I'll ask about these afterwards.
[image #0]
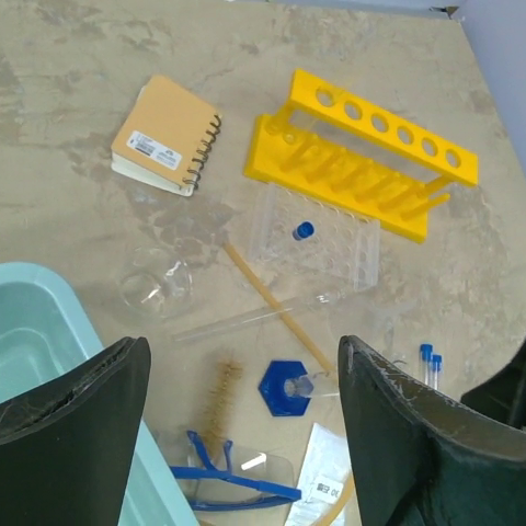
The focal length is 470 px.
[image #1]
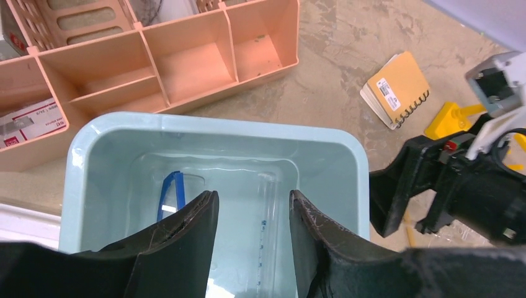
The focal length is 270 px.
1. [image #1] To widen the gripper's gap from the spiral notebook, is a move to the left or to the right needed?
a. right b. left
b
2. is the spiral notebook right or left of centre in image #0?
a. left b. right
a
